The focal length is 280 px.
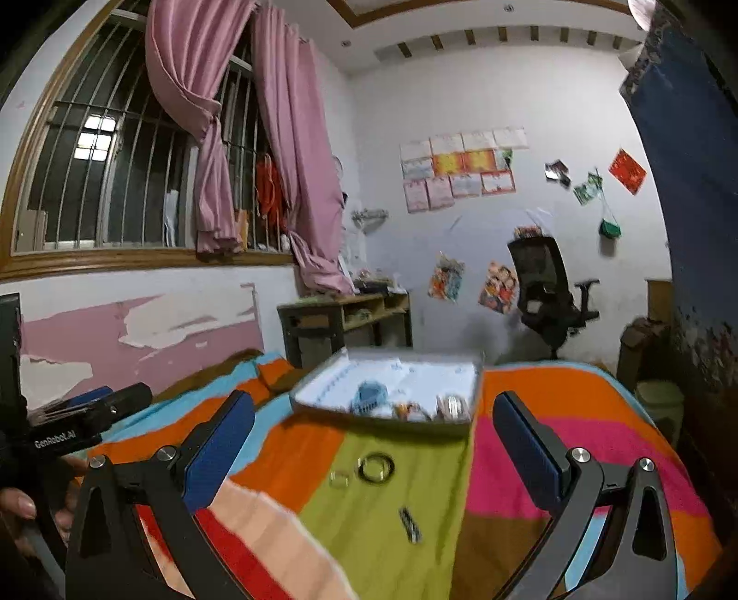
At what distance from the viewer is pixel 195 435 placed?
0.072m

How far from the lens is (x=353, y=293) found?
1.663 meters

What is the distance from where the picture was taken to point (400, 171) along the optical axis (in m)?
2.308

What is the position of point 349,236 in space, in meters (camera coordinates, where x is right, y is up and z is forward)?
(-0.178, 0.618, 2.283)

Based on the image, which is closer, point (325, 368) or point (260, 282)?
point (325, 368)

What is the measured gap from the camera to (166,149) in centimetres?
85.6

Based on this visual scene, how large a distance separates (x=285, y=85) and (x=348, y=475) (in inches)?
79.05

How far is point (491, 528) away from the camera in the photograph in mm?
249

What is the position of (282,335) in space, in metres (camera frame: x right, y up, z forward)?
(-0.486, -0.133, 1.502)

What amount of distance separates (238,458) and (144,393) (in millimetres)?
419

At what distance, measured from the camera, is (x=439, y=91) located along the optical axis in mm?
2025

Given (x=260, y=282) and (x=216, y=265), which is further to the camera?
(x=260, y=282)

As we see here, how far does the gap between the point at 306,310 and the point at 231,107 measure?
1.278 metres

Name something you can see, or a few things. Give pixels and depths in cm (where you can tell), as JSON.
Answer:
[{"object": "tray", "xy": [473, 383]}, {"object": "bed", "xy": [544, 415], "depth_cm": 37.8}, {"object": "small clip", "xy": [410, 524], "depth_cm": 27.5}]

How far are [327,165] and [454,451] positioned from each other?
188.0 cm

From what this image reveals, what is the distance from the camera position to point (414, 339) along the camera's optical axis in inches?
95.80

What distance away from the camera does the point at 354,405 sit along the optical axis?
47.2 centimetres

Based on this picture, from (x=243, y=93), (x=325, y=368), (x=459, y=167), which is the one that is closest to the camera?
(x=325, y=368)
